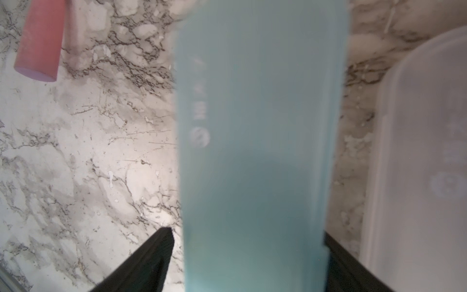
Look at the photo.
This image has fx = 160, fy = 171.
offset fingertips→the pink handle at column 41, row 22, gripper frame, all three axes left by 17.9 centimeters, then up by 11.4 centimeters, then forward by 11.6 centimeters
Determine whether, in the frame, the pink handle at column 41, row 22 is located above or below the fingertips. above
